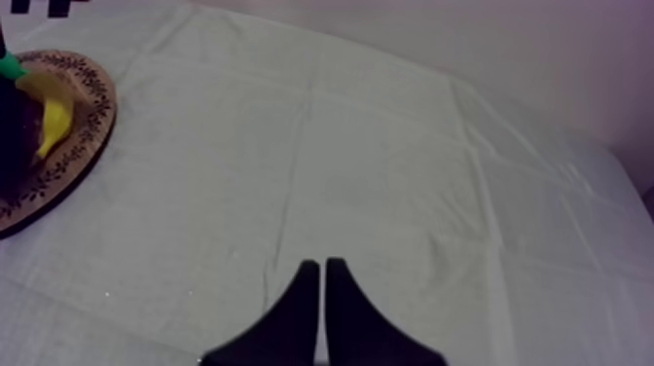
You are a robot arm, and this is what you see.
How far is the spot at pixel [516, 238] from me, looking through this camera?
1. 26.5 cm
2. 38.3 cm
2. 38.3 cm
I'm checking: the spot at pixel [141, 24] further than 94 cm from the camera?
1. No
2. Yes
1. No
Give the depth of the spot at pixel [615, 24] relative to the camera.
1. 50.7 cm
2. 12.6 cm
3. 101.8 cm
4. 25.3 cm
1. 50.7 cm
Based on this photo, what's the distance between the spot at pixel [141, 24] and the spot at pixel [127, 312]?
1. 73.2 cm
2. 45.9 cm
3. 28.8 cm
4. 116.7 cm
2. 45.9 cm
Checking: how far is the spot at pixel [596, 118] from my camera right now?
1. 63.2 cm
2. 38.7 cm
1. 63.2 cm
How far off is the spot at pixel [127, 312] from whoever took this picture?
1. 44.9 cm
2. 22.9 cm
2. 22.9 cm
